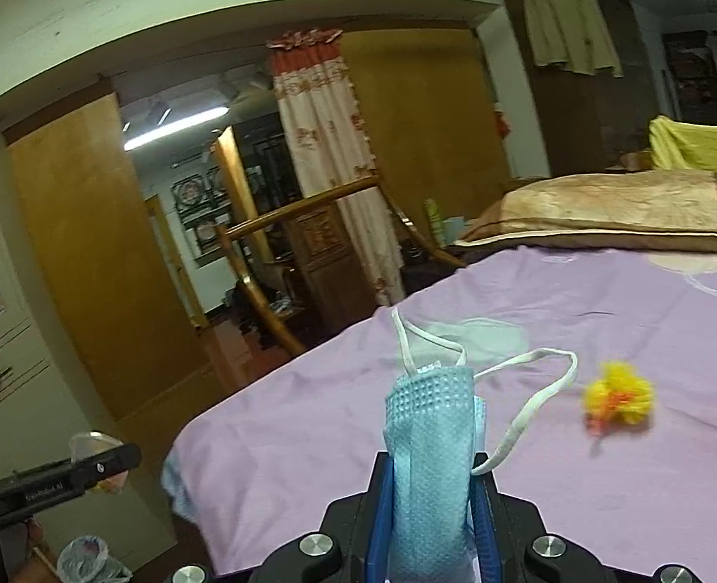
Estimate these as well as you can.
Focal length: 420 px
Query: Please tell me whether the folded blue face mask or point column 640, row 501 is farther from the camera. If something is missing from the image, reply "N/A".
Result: point column 640, row 501
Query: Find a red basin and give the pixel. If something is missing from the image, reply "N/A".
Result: N/A
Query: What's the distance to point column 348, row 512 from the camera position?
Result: 8 centimetres
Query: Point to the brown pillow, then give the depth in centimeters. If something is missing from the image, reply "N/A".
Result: column 622, row 215, 59 centimetres
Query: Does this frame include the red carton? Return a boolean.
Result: false
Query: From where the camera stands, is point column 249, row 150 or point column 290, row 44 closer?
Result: point column 290, row 44
